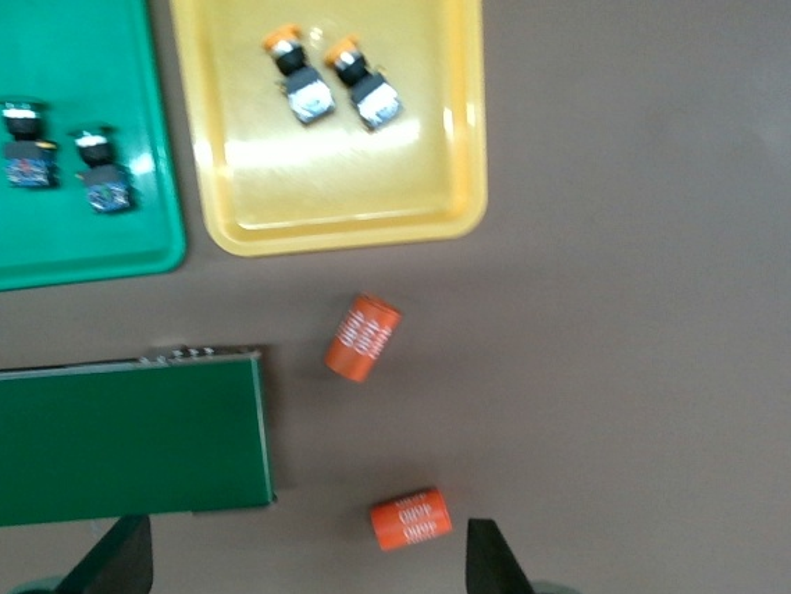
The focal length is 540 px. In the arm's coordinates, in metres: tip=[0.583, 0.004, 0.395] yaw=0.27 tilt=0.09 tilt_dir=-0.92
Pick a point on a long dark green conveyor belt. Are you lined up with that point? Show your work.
Long dark green conveyor belt: at (82, 445)
Where the gripper would land: (321, 316)
Gap right in the picture ≈ -0.226 m
Gap up in the picture ≈ -0.110 m
Picture right, in the arm's axes = (cos(yaw), sin(yaw)) = (cos(0.27), sin(0.27)) = (0.964, 0.267)
Picture up, in the arm's axes = (-sin(yaw), cos(yaw)) = (-0.267, 0.964)
Move = gap right × picture right + gap up × picture up = -0.226 × (0.964, 0.267) + (-0.110) × (-0.267, 0.964) = (-0.188, -0.166) m
Goal = tip + move = (0.583, 0.004) + (-0.188, -0.166) = (0.395, -0.162) m
Distance to move = √((-0.188)² + (-0.166)²) = 0.251 m
Lined up (within 0.02 m)? 0.251 ≥ 0.02, so no
